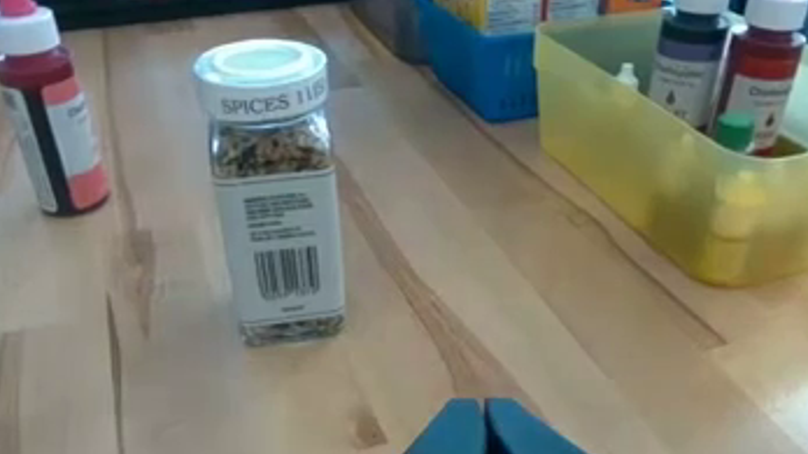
[request] Which side should I shove the spice jar from, left or right, so it slides out of the frame across the more distant side edge?
[reply] left
[request] To centre the spice jar in the shot, which way should the camera pan, right or left?
[reply] left
[request] If this photo were rotated a quarter turn anticlockwise, which part would the shallow yellow plastic tray seen at (750, 220) end up in, bottom or top?
[reply] top
[request] If an object at the centre and the shallow yellow plastic tray seen at (750, 220) were listed from right to left, would the shallow yellow plastic tray seen at (750, 220) be listed after or before the centre object?
[reply] before
